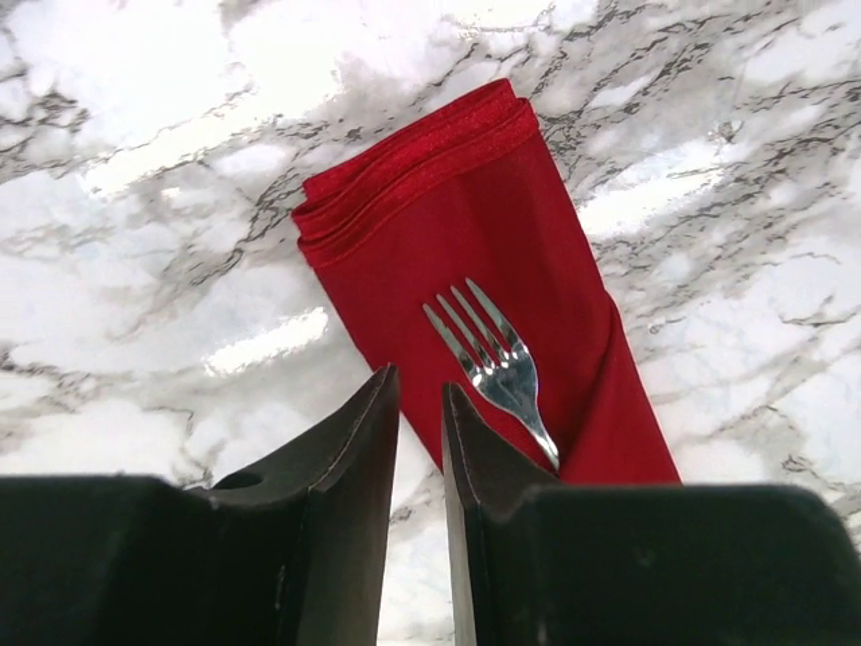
**Quick one: depth of the fork at (503,376)? Measure in cm. Use a full sentence.**
The camera's distance to the fork at (503,376) comes out to 19.2 cm.

**The fork at (503,376), left of the hand or right of it? Use a full sentence.**
The side of the gripper that the fork at (503,376) is on is the right.

**how far do the fingers have to go forward to get to the red cloth at (455,198)
Measure in cm. Use a full sentence.**
To be level with the red cloth at (455,198), the gripper must still advance 5.7 cm.

**Are the gripper and the red cloth at (455,198) aligned to within 4 cm? (yes/no)**
Yes

